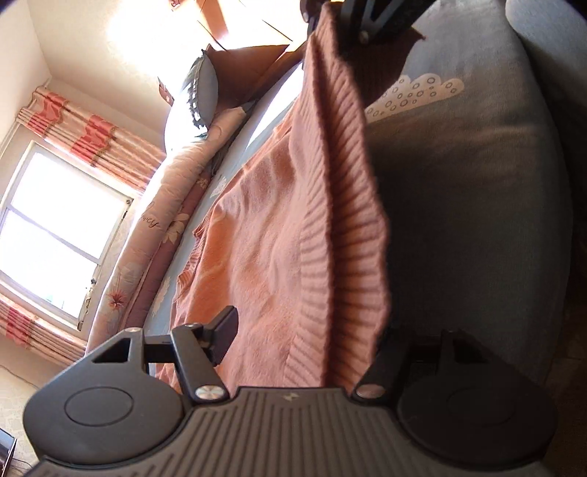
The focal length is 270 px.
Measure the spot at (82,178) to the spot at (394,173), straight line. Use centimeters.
284.2cm
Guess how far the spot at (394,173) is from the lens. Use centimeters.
19.3cm
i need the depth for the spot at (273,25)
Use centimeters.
67.2cm
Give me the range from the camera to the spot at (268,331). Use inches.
8.3in
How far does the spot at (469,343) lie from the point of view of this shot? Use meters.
0.074m
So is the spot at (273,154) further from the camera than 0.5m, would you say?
No
